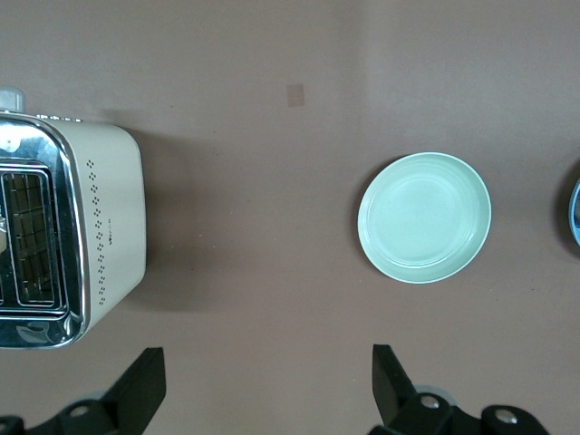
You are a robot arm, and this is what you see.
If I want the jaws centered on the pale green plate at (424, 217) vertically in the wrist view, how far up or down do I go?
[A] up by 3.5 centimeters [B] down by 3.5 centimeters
[A] up by 3.5 centimeters
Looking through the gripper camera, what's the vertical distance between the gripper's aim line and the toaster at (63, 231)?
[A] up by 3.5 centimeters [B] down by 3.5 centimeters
[A] up by 3.5 centimeters
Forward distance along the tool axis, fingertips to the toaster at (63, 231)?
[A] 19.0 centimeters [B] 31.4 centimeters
[A] 19.0 centimeters
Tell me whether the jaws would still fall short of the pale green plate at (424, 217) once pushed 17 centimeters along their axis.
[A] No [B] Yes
[B] Yes
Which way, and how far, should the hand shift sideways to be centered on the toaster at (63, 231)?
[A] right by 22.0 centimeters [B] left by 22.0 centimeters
[B] left by 22.0 centimeters
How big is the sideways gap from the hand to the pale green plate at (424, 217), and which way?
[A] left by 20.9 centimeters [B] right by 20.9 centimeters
[B] right by 20.9 centimeters
